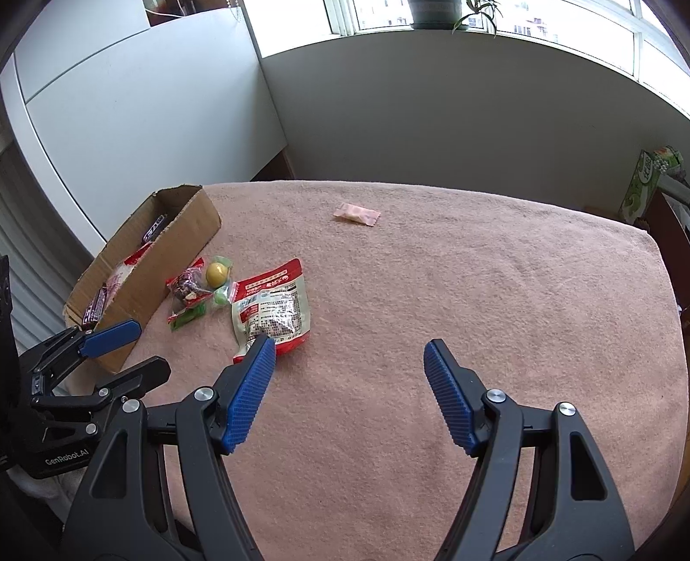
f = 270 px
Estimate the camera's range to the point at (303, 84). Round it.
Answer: Its depth is about 59 centimeters.
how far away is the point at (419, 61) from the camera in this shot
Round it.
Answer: 45 centimeters from the camera.
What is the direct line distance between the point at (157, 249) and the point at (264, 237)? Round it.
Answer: roughly 13 centimeters
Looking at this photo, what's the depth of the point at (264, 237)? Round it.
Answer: Looks like 29 centimeters.
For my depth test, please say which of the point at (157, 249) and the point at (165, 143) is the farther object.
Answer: It would be the point at (165, 143).
